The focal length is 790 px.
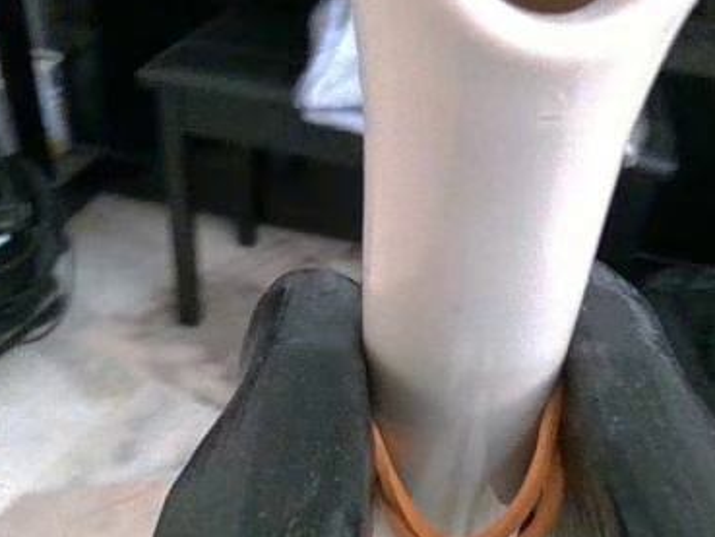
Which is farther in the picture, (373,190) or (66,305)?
(66,305)

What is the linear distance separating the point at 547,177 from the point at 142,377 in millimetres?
1179

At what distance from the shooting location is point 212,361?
121.8 centimetres

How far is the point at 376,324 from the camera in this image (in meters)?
0.07

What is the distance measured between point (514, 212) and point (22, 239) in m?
1.16

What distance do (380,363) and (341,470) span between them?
1.6 cm

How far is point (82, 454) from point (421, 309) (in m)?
1.08

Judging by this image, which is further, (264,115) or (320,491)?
(264,115)

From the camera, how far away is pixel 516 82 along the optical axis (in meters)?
0.06

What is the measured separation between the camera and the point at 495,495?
0.08 meters

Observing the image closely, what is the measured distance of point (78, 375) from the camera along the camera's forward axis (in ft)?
3.84

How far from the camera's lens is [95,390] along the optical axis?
115.2 cm

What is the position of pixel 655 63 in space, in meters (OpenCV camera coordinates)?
(0.023, -0.016, 0.060)

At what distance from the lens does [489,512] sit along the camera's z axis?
83mm

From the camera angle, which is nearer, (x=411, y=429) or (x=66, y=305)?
(x=411, y=429)

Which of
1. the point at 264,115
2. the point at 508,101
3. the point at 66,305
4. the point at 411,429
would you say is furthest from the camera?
the point at 66,305

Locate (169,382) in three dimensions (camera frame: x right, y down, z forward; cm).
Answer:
(-27.4, 16.7, 117.3)

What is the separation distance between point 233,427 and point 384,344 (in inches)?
0.65

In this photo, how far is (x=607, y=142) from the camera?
61 mm

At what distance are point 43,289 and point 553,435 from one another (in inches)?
47.56

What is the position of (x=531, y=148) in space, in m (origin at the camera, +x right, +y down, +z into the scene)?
(0.013, -0.009, 0.060)

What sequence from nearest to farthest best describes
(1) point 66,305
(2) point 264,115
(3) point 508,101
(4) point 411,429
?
(3) point 508,101
(4) point 411,429
(2) point 264,115
(1) point 66,305

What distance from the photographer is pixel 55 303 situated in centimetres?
121.4
